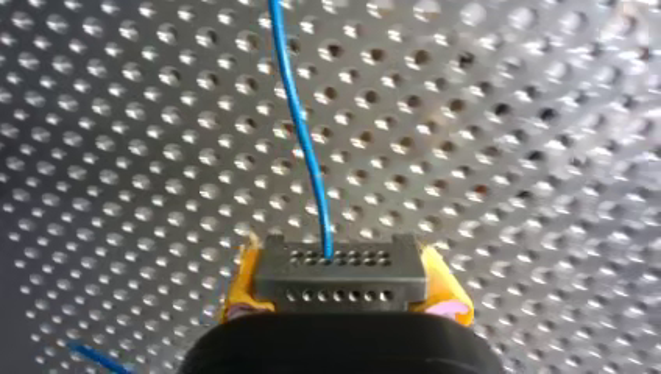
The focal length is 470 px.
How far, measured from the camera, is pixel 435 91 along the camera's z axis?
0.215 meters

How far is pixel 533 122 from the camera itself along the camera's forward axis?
0.697 ft

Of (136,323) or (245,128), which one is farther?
(136,323)

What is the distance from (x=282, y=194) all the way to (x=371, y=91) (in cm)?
7.2

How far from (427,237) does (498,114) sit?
70 millimetres

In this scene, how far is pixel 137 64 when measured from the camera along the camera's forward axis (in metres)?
0.235

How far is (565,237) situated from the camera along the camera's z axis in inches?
9.10

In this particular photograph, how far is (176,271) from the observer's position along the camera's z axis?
283mm

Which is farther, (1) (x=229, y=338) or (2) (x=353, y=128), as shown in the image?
(2) (x=353, y=128)

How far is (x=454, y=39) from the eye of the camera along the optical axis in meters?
0.205

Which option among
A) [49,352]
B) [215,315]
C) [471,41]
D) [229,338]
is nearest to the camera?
[229,338]

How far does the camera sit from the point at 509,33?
200 mm

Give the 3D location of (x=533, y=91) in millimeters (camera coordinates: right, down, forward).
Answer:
(89, -48, 207)

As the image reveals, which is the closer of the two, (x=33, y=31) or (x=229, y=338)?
(x=229, y=338)

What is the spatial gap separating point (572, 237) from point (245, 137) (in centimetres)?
17.0

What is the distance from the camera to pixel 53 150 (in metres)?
0.265

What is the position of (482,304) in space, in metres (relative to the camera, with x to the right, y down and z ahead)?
(0.081, 0.056, 0.254)

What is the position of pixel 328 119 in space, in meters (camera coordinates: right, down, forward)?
(-0.002, -0.040, 0.229)

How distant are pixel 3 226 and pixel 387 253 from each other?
0.274m

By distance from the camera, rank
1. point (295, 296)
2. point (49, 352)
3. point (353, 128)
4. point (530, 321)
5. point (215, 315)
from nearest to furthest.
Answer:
point (295, 296)
point (353, 128)
point (530, 321)
point (215, 315)
point (49, 352)

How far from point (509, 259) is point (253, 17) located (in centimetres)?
17.2

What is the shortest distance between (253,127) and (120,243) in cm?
11.6

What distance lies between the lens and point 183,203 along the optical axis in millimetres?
263
